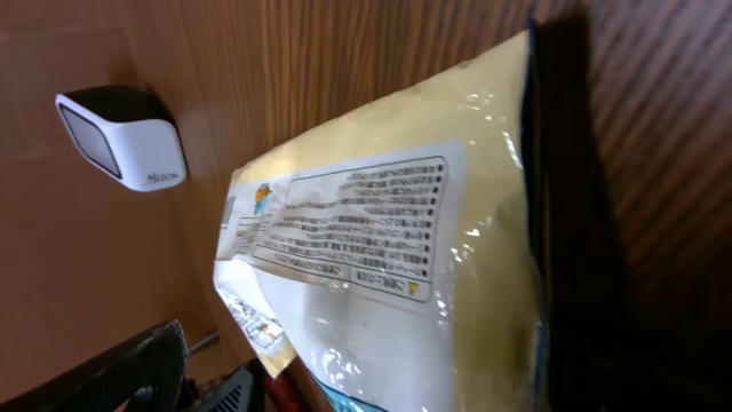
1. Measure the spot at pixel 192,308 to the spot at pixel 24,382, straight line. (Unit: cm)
Roughly 30.8 centimeters.
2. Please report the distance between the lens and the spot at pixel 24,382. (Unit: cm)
Roughly 69.8 centimeters.
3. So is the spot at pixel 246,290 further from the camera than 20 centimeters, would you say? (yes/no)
No.
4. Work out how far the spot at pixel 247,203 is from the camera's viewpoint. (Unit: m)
Roughly 0.175 meters.
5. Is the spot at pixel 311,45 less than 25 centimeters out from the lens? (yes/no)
Yes.
